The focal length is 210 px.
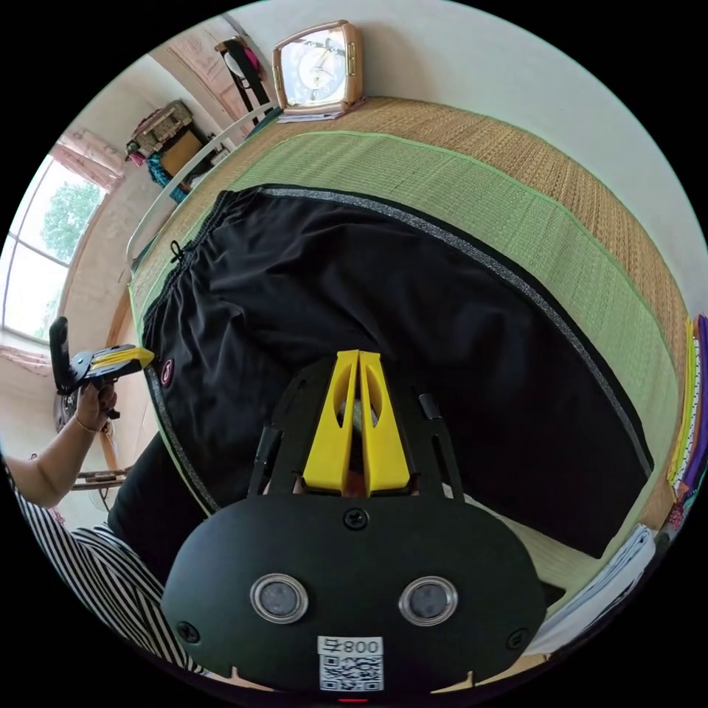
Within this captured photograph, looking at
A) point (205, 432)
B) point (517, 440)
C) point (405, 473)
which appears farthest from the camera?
point (205, 432)

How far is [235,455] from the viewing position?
0.184 metres

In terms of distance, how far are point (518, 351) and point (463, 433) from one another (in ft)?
0.287

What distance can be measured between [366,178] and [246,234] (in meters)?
0.190

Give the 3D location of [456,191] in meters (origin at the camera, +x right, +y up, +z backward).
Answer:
(0.126, 0.214, -0.189)

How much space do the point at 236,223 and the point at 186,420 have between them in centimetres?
29.7

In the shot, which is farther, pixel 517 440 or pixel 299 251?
pixel 299 251

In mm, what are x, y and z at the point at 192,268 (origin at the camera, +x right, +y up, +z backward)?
(-260, 149, -249)

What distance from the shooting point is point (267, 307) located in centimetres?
20.8

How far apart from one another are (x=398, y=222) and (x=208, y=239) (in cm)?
30.2

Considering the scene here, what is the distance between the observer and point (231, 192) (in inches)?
10.36

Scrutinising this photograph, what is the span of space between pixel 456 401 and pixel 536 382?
80 millimetres

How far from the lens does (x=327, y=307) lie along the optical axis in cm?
19.9

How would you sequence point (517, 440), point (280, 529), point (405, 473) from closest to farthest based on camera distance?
point (280, 529) < point (405, 473) < point (517, 440)

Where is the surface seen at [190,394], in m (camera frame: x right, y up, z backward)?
(-0.210, -0.041, -0.212)

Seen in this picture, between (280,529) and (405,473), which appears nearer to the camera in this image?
(280,529)

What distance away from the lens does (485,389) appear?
154mm

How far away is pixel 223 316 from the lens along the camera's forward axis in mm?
217

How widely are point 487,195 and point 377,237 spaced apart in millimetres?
164

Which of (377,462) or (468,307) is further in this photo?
(468,307)

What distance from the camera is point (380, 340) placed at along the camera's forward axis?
18.1 cm

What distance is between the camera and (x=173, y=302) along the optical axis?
0.244m

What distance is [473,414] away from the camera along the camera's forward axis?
154 mm
